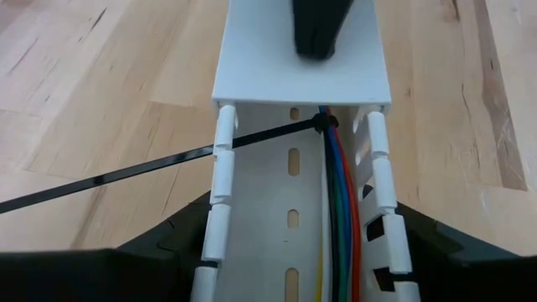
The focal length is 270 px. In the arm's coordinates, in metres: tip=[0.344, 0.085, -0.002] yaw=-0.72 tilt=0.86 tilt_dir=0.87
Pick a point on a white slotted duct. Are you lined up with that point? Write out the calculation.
White slotted duct: pixel (293, 209)
Spot straight below the gripper: (294, 210)
Offset right in the image ≈ 0.000 m
Offset up in the image ≈ 0.001 m
Image right, in the arm's axes = (cos(yaw), sin(yaw)) = (cos(-0.72), sin(-0.72)) = (0.752, -0.659)
Image up, in the arm's axes = (-sin(yaw), cos(yaw)) = (0.659, 0.752)
Move = offset right * image right + offset up * image up = 0.000 * (0.752, -0.659) + 0.001 * (0.659, 0.752) = (0.001, 0.001) m
Target = tip + move = (0.344, 0.085) + (0.001, 0.001) = (0.345, 0.086) m
Length of the move = sqrt(0.001^2 + 0.001^2) = 0.001 m
Lined up (within 0.02 m)? 0.001 < 0.02, so yes
